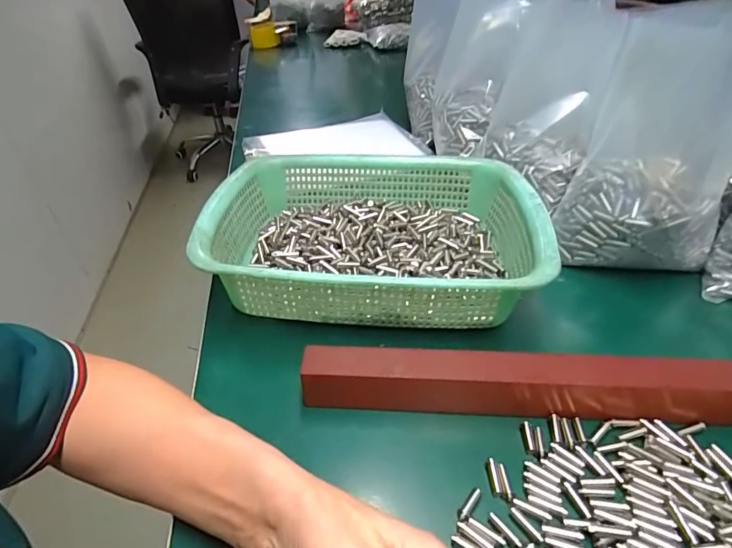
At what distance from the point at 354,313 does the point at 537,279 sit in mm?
142

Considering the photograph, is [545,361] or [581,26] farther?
[581,26]

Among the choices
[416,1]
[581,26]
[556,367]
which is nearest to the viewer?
[556,367]

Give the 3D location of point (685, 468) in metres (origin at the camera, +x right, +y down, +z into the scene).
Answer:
(0.194, 0.118, 0.281)

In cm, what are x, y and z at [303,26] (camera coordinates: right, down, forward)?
(-22.7, -89.4, 154.9)

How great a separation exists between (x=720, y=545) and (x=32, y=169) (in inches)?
70.21

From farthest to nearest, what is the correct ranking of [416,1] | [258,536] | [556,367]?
[416,1] → [556,367] → [258,536]

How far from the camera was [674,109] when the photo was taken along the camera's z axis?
39.9cm

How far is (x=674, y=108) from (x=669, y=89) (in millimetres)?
19

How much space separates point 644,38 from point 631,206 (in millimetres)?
139

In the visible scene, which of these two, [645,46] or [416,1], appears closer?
[645,46]

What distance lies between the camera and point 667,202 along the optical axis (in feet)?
1.287

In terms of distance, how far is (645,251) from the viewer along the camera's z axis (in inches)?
16.02

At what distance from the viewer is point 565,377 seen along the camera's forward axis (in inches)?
11.67

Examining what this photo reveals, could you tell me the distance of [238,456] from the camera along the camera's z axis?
23.1cm

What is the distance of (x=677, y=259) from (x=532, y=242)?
0.158 m

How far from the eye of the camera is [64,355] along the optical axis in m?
0.275

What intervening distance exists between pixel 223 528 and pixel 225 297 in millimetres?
204

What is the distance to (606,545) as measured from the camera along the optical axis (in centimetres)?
24.9

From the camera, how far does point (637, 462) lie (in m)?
0.281

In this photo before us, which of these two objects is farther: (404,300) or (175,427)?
(404,300)

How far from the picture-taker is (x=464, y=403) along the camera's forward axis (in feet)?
1.034

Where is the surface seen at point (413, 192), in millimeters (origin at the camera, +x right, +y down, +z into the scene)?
(54, -94, 503)
